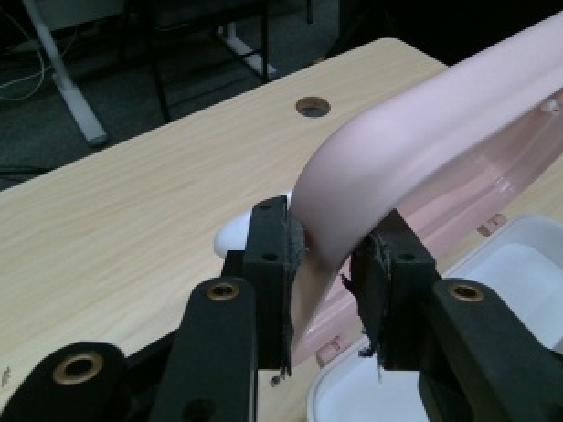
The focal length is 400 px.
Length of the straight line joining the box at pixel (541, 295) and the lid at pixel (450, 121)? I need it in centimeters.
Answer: Looks like 23.5 centimeters.
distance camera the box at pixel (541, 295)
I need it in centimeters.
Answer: That's 26.1 centimeters.
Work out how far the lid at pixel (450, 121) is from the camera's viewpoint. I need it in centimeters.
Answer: Depth: 8.7 centimeters.
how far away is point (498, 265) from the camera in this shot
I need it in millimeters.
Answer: Roughly 275 millimeters.
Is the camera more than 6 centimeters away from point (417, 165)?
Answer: Yep
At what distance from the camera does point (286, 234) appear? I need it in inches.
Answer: 3.5 inches, roughly.
